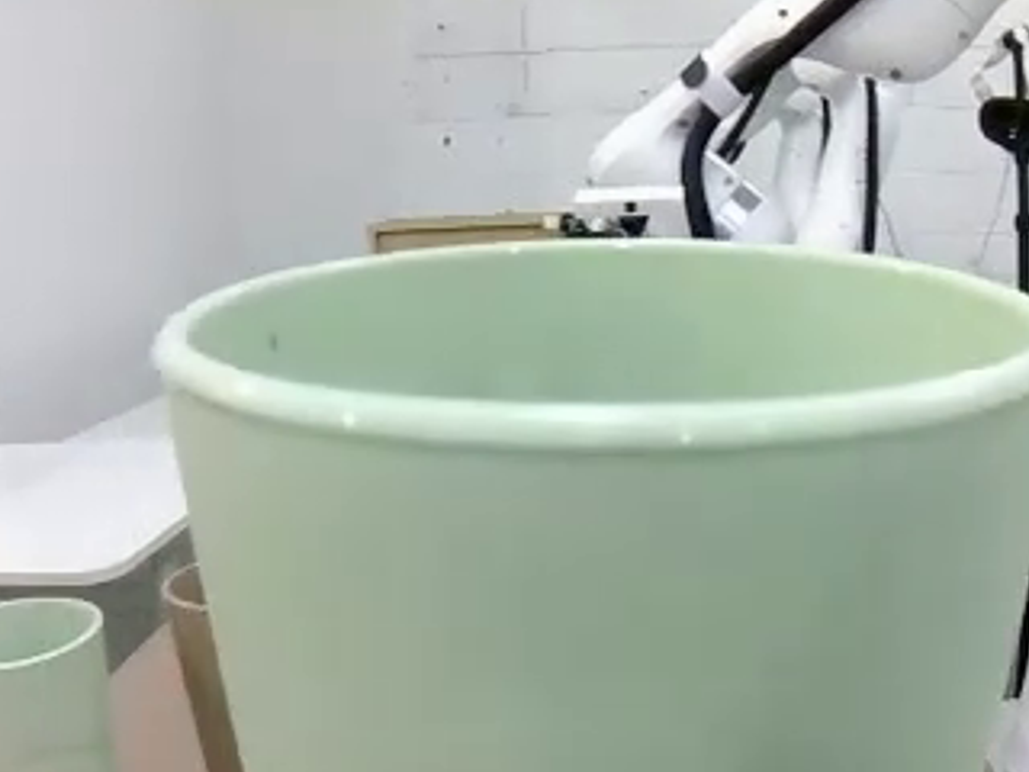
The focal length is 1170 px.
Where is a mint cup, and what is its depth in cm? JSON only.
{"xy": [612, 551], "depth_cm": 6.8}
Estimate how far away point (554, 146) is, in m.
3.501
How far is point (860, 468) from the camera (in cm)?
6.7
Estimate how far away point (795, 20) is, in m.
0.762
